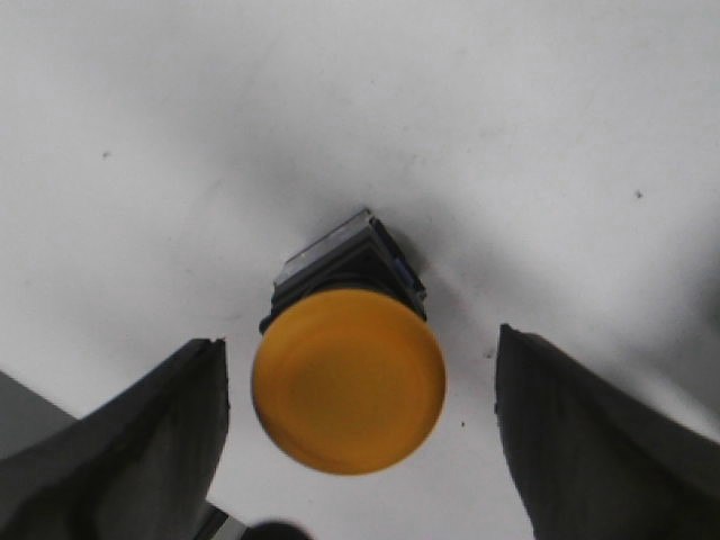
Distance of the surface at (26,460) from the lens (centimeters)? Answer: 7.0 cm
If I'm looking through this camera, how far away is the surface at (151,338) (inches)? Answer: 7.4 in
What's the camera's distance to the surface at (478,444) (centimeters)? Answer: 19.7 cm
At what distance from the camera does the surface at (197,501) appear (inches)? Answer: 3.9 in
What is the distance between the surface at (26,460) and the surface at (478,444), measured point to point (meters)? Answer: 0.159 m
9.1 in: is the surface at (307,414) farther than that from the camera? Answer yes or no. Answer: No
